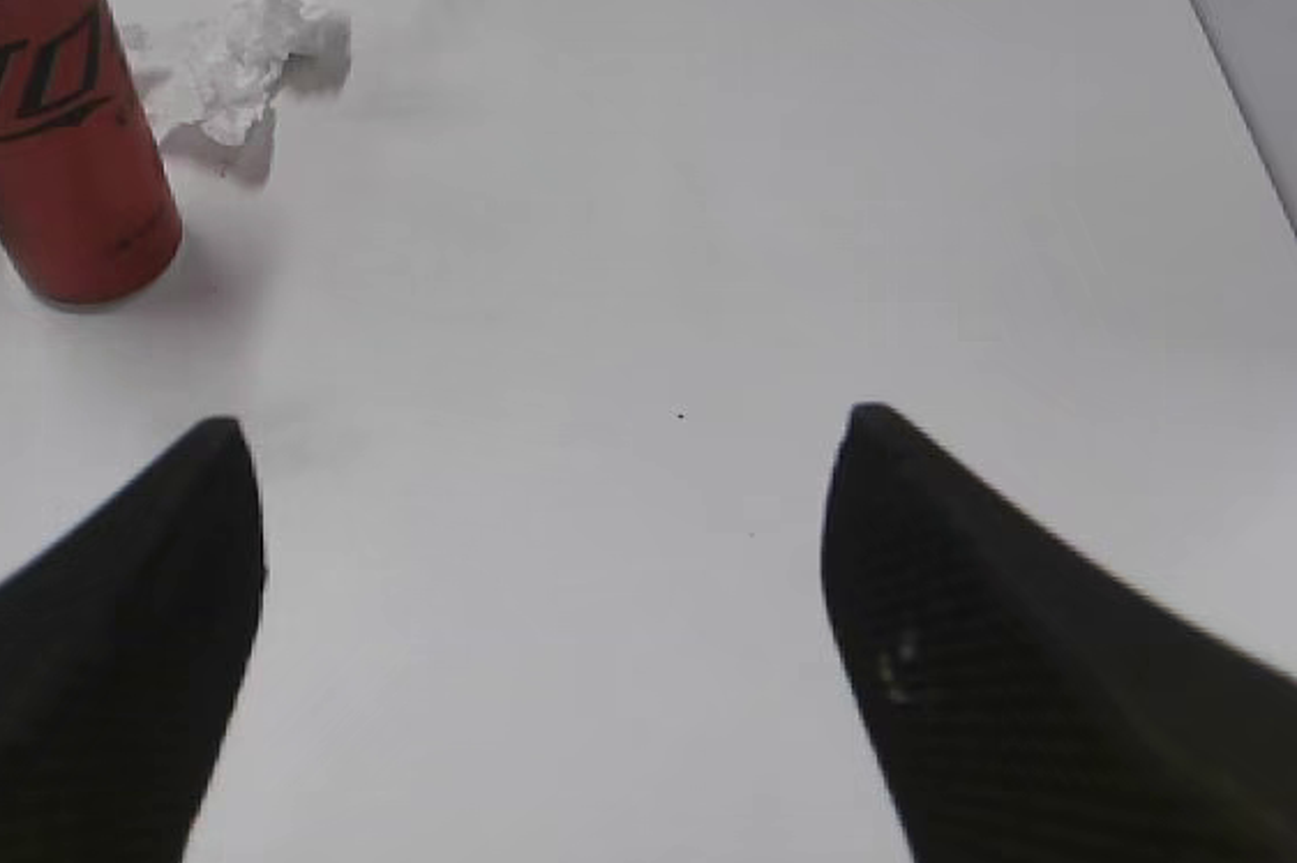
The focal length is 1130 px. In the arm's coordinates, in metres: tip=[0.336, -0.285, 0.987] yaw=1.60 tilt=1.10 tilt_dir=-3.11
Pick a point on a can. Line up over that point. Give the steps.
Can: pixel (38, 104)
Where the gripper would land: below the image
Error right in the image ≈ -0.138 m
Error up in the image ≈ 0.178 m
Image right, in the arm's axes = (cos(yaw), sin(yaw)) = (cos(1.60), sin(1.60)) = (-0.029, 1.000)
Image up, in the arm's axes = (-sin(yaw), cos(yaw)) = (-1.000, -0.029)
Move = error right × image right + error up × image up = -0.138 × (-0.029, 1.000) + 0.178 × (-1.000, -0.029) = (-0.174, -0.143) m
New position = tip + move = (0.336, -0.285) + (-0.174, -0.143) = (0.162, -0.428) m
Length of the move = √((-0.174)² + (-0.143)²) = 0.225 m
Lined up before the move (within 0.02 m)? 0.225 ≥ 0.02, so no
